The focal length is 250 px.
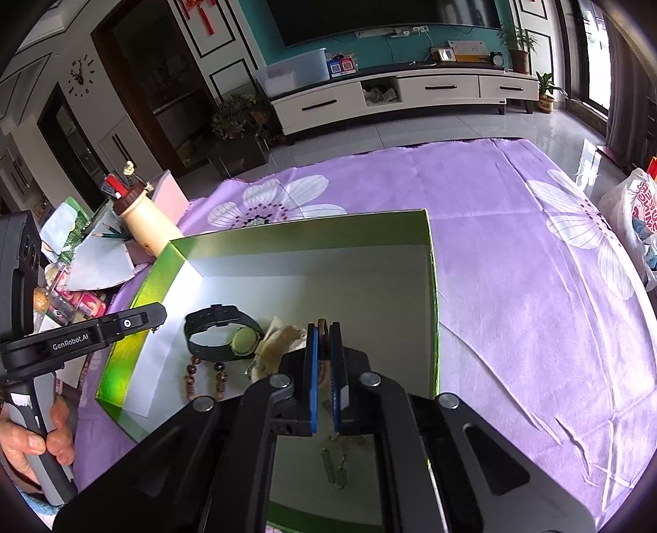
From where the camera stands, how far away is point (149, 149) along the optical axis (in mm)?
1889

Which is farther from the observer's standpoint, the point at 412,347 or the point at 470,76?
the point at 470,76

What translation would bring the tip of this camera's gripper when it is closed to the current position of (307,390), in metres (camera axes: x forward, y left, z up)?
(-0.052, 0.007, -0.005)

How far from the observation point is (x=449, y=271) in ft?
0.70

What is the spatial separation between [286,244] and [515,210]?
26.2 centimetres

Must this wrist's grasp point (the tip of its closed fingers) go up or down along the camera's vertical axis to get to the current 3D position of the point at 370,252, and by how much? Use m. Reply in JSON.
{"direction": "up", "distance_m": 0.048}

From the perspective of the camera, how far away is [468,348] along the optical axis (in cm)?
16.5

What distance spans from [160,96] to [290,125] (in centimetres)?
274.8

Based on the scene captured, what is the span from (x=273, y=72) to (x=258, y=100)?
0.942 feet

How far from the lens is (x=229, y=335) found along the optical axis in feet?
0.78

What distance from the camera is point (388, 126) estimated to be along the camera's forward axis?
4.868 ft

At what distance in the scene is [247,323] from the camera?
0.666 ft

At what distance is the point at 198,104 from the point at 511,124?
369.1 centimetres

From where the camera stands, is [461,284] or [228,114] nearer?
[461,284]

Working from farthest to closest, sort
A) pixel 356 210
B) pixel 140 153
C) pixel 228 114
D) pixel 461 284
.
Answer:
pixel 140 153
pixel 228 114
pixel 356 210
pixel 461 284

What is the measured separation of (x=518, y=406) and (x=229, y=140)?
6.537 feet

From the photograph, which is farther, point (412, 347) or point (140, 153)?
point (140, 153)

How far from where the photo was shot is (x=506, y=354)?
5.87 inches

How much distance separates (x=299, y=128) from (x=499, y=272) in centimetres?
171.5

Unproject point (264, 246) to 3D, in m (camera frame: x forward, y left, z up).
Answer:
(0.232, 0.057, 0.019)

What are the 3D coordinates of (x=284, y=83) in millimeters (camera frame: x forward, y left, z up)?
(1331, 267, 1202)

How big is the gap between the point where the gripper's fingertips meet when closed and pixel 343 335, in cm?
8.0

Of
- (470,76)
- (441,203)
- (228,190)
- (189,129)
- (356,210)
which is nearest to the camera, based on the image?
(441,203)

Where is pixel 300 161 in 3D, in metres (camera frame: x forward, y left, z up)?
(1.476, 0.153, 0.652)

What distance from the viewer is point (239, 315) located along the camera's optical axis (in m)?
0.20

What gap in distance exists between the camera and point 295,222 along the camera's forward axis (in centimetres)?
20.1

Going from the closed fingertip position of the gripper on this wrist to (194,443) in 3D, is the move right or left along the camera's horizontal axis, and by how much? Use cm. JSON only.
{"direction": "left", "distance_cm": 3.6}
